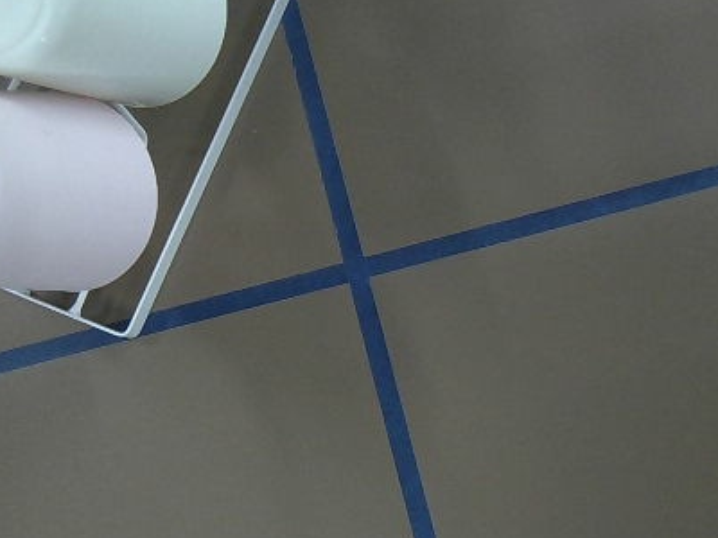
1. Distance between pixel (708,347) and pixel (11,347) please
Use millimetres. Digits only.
331
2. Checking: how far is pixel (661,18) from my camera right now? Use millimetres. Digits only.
406
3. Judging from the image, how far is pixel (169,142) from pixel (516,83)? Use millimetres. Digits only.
170
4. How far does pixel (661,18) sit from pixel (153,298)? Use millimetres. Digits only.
278
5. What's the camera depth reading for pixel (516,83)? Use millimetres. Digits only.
407
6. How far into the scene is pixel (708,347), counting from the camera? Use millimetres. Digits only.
383
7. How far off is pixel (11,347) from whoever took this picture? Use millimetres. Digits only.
406
